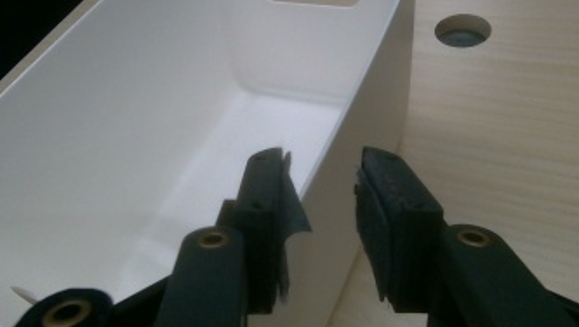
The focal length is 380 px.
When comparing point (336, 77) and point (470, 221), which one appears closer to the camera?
point (470, 221)

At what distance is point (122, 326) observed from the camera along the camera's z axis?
6.2 centimetres

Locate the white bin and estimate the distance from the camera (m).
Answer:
(138, 119), 0.249 m

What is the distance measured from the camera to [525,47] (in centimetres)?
32.4

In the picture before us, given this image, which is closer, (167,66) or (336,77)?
(167,66)

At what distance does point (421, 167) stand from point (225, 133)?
16.8 cm

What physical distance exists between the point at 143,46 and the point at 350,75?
15.9cm

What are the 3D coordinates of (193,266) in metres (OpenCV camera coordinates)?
(-0.016, 0.017, 0.063)

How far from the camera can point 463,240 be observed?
0.070 metres

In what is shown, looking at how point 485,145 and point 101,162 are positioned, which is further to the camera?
point 485,145

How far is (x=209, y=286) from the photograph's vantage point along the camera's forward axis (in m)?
0.059

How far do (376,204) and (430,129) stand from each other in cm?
24.0

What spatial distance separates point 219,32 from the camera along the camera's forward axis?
12.42 inches

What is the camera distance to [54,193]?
209mm

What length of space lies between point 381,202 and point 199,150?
26.6cm

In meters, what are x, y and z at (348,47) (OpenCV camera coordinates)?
(0.046, -0.090, 0.291)

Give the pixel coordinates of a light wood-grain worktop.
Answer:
[529, 119]

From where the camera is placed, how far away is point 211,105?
333mm

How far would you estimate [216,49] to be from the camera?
31.9 cm
